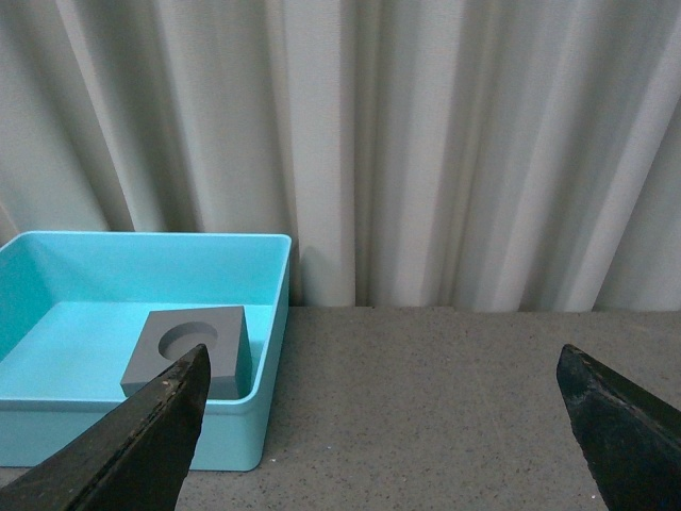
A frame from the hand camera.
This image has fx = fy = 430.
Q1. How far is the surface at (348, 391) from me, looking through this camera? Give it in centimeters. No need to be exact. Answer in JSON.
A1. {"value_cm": 44}

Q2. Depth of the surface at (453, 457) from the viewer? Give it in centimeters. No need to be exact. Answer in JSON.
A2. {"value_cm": 37}

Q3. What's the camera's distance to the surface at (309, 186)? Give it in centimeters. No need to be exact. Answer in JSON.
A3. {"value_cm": 47}

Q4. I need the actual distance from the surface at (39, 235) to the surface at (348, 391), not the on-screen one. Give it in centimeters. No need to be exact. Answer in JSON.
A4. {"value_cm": 41}

